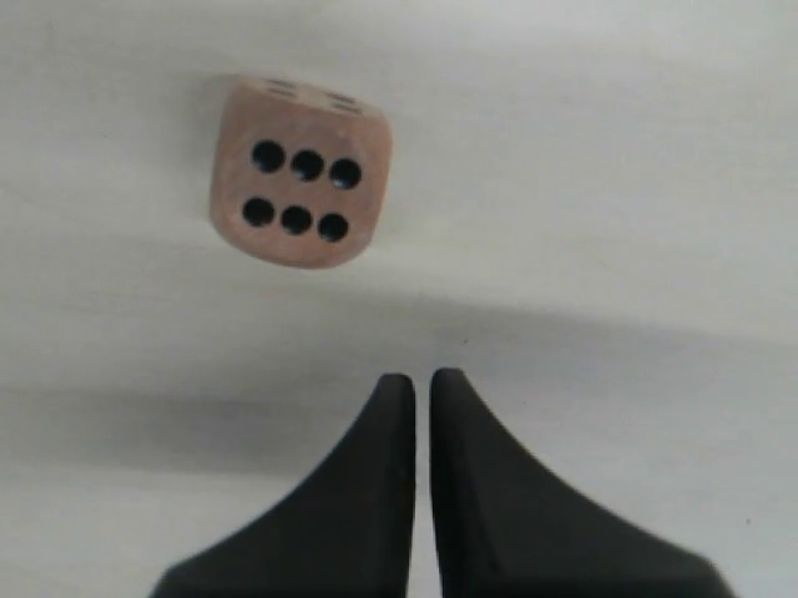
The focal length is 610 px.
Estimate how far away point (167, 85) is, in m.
0.119
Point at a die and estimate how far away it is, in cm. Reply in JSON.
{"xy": [303, 150], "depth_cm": 10.4}
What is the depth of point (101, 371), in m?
0.139
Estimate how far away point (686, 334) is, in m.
0.161
